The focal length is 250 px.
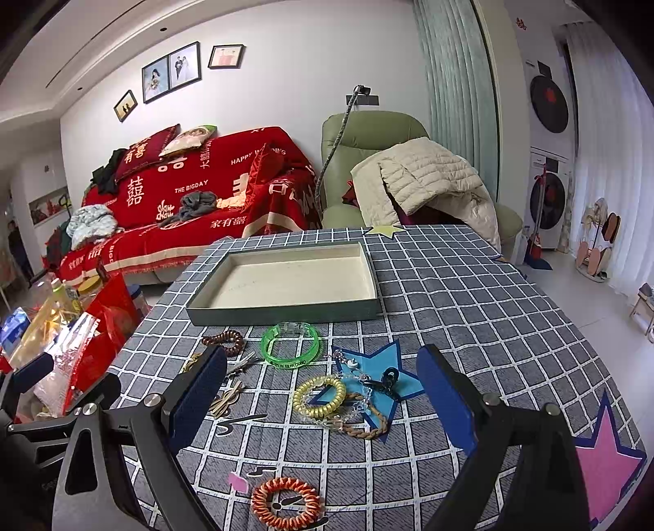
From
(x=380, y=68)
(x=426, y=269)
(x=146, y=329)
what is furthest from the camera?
(x=380, y=68)

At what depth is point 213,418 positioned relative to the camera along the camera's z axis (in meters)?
0.223

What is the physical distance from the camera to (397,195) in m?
0.814

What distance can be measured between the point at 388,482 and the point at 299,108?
211.7 centimetres

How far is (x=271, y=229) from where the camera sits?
44.24 inches

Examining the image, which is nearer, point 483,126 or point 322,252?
point 322,252

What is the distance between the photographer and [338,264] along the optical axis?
1.644 feet

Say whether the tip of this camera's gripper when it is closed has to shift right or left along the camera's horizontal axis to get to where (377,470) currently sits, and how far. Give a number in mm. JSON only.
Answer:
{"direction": "right", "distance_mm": 48}

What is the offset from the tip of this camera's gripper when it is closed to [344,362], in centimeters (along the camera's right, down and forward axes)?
(2.8, 6.1, 15.4)

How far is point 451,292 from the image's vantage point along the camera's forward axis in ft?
1.240

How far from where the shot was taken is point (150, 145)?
1527 millimetres

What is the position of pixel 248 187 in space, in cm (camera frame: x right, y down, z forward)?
(-39.6, -50.8, 129.3)

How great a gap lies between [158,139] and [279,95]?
1075 millimetres

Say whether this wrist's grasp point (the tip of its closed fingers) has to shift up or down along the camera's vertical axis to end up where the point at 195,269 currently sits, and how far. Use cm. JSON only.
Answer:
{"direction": "up", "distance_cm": 6.0}

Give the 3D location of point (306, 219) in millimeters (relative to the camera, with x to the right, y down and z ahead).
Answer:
(-64, -282, 1166)

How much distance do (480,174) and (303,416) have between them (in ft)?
4.922

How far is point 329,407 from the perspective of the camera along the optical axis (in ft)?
0.720

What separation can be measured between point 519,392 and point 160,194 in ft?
7.451

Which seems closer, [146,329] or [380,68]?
[146,329]

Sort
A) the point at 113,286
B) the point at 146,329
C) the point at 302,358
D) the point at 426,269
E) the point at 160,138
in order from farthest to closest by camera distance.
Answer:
the point at 160,138, the point at 113,286, the point at 426,269, the point at 146,329, the point at 302,358

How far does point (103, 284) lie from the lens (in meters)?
0.558

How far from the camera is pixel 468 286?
0.387 metres

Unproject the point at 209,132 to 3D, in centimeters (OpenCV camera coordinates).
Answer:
(-89.2, -118.8, 165.0)

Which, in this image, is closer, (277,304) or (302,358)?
(302,358)

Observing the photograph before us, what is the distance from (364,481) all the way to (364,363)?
14.1 cm

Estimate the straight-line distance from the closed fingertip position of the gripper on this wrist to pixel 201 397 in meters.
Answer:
0.068

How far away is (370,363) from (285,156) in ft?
5.550
